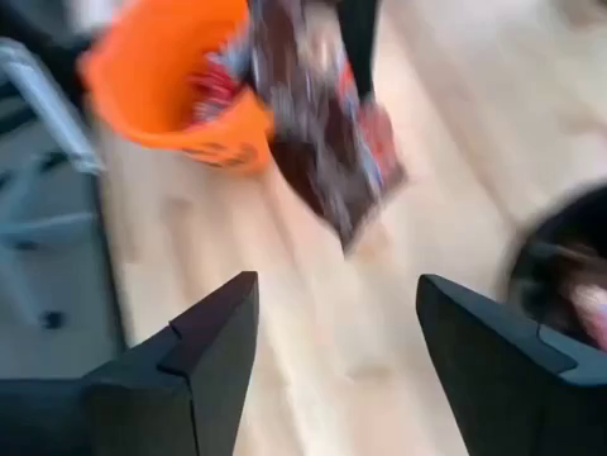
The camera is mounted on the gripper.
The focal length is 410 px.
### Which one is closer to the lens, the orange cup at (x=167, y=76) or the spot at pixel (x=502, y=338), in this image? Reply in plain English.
It's the spot at pixel (x=502, y=338).

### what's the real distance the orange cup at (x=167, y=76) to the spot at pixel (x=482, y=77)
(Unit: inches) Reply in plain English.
It's about 12 inches.

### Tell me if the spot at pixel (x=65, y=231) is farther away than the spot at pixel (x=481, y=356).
Yes

